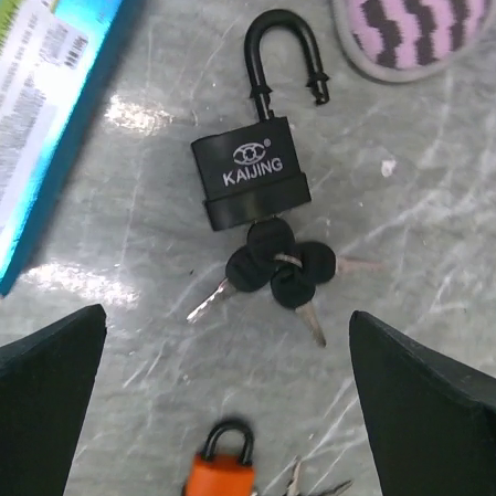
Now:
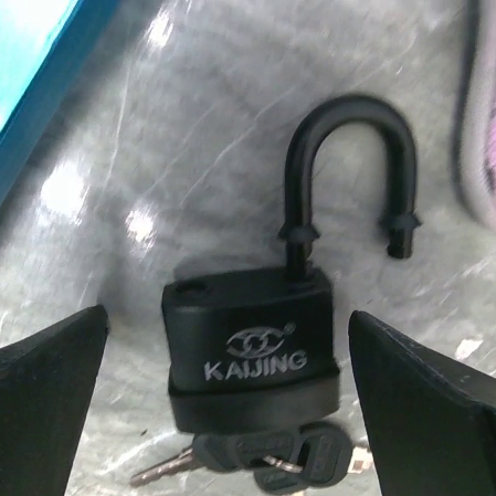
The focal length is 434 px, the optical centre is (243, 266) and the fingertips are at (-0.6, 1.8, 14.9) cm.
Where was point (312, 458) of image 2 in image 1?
[307, 263]
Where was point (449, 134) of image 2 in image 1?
[331, 27]
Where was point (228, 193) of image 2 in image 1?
[216, 84]
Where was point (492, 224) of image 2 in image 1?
[368, 68]
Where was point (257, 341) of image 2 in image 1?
[250, 152]
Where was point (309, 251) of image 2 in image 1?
[268, 101]
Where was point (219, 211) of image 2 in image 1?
[213, 96]
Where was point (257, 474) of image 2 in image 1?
[275, 288]
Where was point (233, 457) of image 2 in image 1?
[254, 262]
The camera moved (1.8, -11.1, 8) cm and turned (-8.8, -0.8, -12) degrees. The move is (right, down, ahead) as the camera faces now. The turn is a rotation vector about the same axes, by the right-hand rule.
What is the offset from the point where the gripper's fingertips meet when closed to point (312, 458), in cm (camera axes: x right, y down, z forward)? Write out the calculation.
Same point in image 1: (307, 263)
Lens distortion: small
With the camera's turn undone = (307, 263) rotated by (8.8, 0.8, 12) degrees = (320, 210)
Parallax in y = 210 - 458 = -248 px
Pixels from centre = 210 - 266 = -56 px
Depth = (focal length * move down - pixels from centre * move ahead) / parallax = (434 * (-11.1) - (-56) * 8) / (-248) = (-4817.4 - (-448)) / (-248) = -4369.4 / (-248) = 17.6 cm
Right of the camera = (x - centre x) * depth / focal length = (312 - 243) * 17.6 / 434 = 2.8 cm
Down from the camera = (y - centre y) * depth / focal length = (458 - 266) * 17.6 / 434 = 7.8 cm
From the fingertips = (right, down, depth) - fingertips = (2.8, 7.8, 17.6) - (-0.6, 1.8, 14.9) = (3.4, 6.0, 2.7) cm
Between the fingers? no
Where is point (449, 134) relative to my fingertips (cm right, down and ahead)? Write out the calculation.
Same point in image 1: (331, 27)
Lens distortion: small
With the camera's turn undone = (331, 27) rotated by (8.8, 0.8, 12) degrees = (407, -41)
Parallax in y = -41 - 134 = -175 px
Pixels from centre = -41 - 266 = -307 px
Depth = (focal length * move down - pixels from centre * move ahead) / parallax = (434 * (-11.1) - (-307) * 8) / (-175) = (-4817.4 - (-2456)) / (-175) = -2361.4 / (-175) = 13.5 cm
Right of the camera = (x - centre x) * depth / focal length = (449 - 243) * 13.5 / 434 = 6.4 cm
Down from the camera = (y - centre y) * depth / focal length = (134 - 266) * 13.5 / 434 = -4.1 cm
From the fingertips = (right, down, depth) - fingertips = (6.4, -4.1, 13.5) - (-0.6, 1.8, 14.9) = (7.0, -5.9, -1.4) cm
Between the fingers? no
